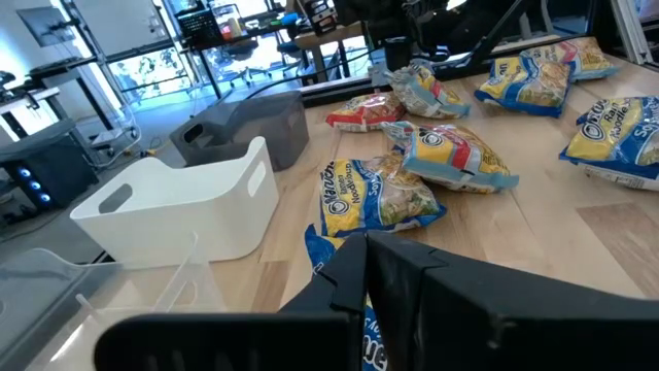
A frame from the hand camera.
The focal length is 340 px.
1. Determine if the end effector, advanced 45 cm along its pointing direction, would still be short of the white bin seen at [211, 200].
Nope
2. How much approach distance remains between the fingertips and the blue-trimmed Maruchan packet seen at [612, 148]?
20.9 cm ahead.
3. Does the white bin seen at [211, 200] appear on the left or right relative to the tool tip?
Left, no doubt.
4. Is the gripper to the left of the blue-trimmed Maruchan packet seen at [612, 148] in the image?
Yep
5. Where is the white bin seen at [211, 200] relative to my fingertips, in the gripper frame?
It's 12.3 cm left, 6.0 cm down and 19.0 cm forward.
